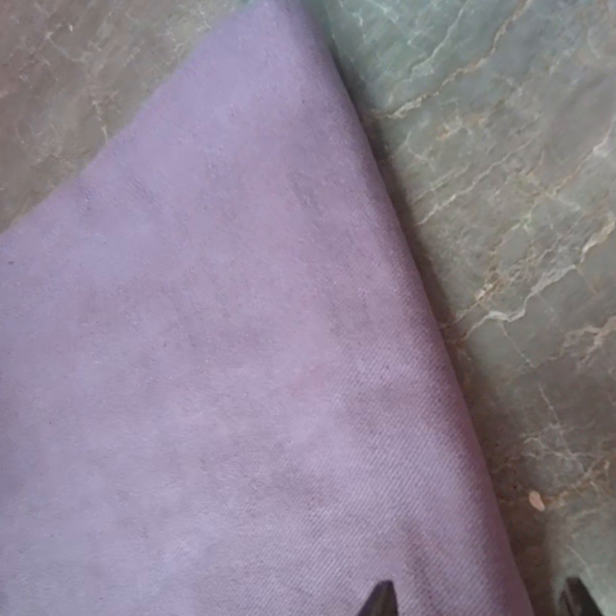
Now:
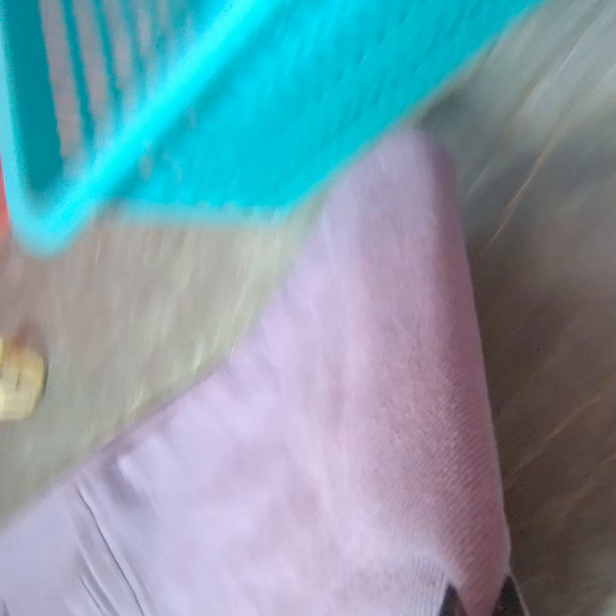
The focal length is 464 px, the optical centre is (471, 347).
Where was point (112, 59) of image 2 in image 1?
out of view
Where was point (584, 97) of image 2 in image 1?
out of view
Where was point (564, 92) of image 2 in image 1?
out of view
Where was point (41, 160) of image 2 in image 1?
out of view
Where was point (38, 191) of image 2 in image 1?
out of view
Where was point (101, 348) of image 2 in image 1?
out of view
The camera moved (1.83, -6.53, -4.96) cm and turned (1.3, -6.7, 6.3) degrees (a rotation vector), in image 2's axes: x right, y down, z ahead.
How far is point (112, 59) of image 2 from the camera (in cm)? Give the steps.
In image 1: out of view, so can't triangulate
Estimated depth ~ 23.5 cm
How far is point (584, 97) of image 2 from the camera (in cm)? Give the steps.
In image 1: out of view, so can't triangulate
Estimated depth ~ 19.4 cm
